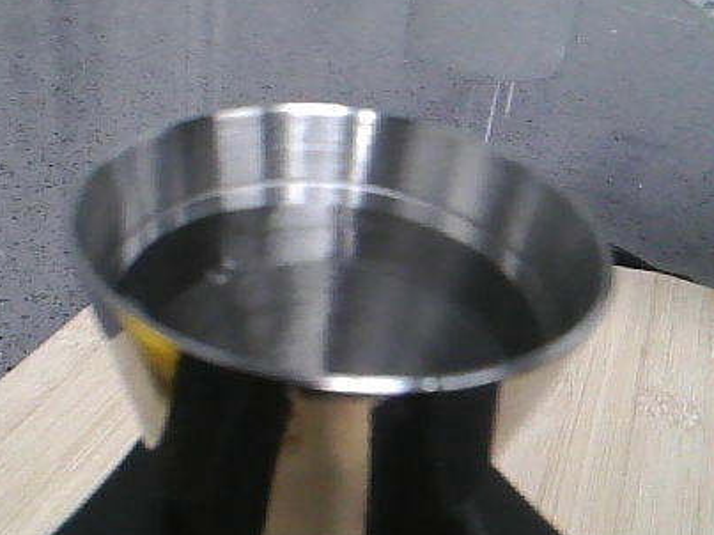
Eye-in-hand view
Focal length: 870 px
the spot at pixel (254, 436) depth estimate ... 62 millimeters
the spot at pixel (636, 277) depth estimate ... 358 millimeters
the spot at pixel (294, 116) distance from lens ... 91 millimeters
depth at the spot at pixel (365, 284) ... 97 millimeters
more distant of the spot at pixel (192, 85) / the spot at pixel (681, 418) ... the spot at pixel (192, 85)
